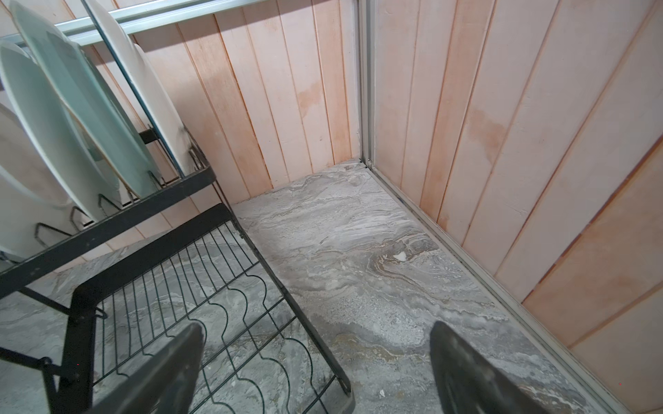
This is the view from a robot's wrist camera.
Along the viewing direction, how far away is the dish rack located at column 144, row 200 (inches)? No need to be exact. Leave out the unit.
9
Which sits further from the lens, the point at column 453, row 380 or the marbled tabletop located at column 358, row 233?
marbled tabletop located at column 358, row 233
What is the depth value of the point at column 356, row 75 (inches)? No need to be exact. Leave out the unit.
22
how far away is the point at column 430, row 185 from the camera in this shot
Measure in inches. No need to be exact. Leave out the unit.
19
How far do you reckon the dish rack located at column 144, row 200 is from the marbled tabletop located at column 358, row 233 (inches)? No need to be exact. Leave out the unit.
14
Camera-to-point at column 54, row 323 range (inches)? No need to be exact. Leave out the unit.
17
